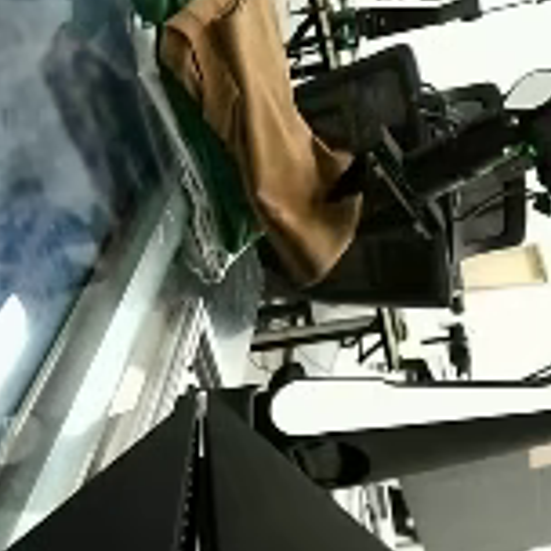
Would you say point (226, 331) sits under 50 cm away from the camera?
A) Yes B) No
B)
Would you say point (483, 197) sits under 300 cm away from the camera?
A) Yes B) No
A)
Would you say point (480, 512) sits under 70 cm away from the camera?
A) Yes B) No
B)
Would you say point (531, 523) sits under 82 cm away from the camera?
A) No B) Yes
A)
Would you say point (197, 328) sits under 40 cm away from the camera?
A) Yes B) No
B)
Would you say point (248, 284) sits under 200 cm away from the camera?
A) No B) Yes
B)
